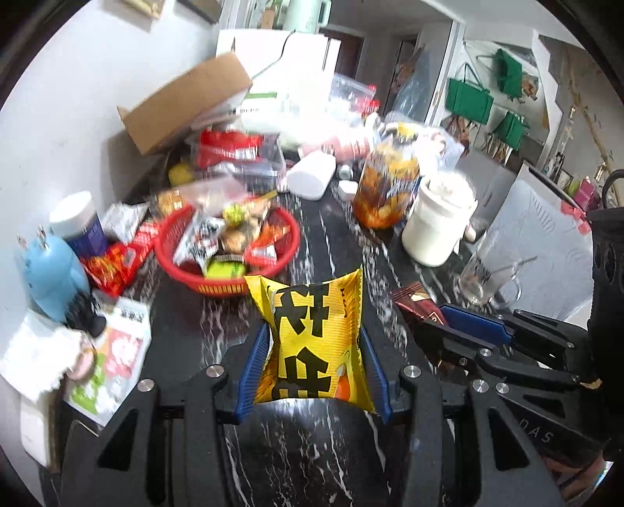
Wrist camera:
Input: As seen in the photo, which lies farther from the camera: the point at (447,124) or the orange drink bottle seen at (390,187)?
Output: the point at (447,124)
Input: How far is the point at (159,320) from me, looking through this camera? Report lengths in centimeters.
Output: 22.9 centimeters
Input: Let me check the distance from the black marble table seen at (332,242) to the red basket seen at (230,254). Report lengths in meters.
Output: 0.170 meters
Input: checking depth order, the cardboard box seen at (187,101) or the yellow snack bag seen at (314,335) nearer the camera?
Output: the yellow snack bag
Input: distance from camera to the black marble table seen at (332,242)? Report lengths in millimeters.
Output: 385 millimeters
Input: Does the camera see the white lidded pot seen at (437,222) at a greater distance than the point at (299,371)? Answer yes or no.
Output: yes
